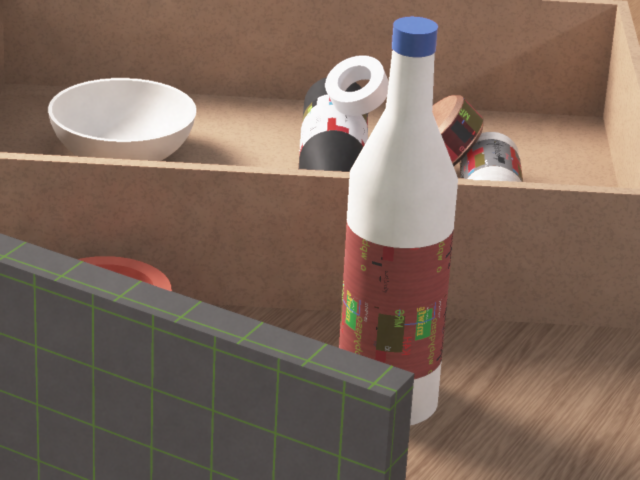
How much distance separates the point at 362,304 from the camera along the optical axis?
144.2 centimetres

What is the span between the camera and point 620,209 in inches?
61.85

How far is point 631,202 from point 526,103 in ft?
1.330

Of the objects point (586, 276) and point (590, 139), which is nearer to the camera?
point (586, 276)

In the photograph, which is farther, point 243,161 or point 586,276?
point 243,161

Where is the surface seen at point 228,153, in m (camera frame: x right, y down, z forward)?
(-0.084, -0.079, 1.854)

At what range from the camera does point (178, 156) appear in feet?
6.050

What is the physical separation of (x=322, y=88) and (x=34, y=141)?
26.8cm

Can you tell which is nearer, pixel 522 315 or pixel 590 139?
pixel 522 315

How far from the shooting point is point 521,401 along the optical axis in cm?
152.1

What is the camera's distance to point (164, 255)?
160.3cm

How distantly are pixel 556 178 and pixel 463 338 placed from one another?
0.977 ft

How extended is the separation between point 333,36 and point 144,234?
0.414 metres

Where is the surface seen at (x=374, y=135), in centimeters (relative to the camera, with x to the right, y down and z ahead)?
(3.8, -7.2, 140.5)

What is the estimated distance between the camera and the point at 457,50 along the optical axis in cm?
193.3

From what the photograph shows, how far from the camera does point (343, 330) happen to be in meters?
1.473

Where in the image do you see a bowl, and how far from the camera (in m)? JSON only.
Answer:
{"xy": [122, 119], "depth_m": 1.876}

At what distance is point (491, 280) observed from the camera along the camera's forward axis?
5.265 feet
